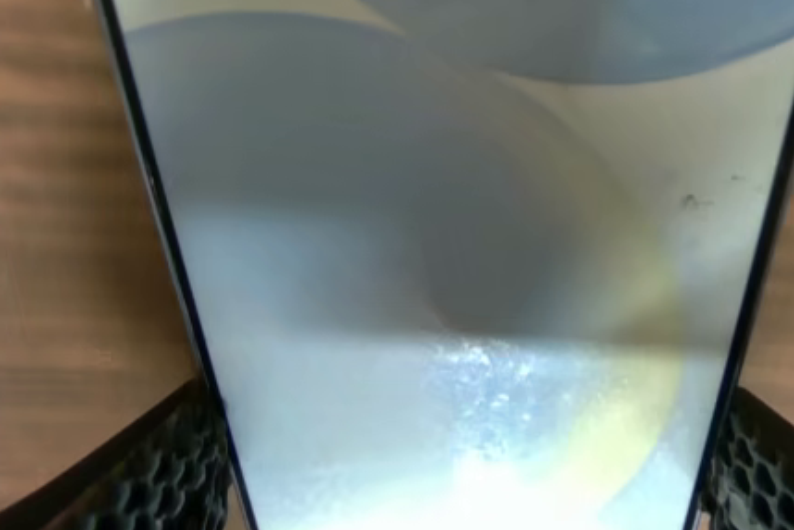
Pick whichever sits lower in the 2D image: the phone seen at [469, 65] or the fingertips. the fingertips
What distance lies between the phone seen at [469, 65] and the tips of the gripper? 5.8 cm
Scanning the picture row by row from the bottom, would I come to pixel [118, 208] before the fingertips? no
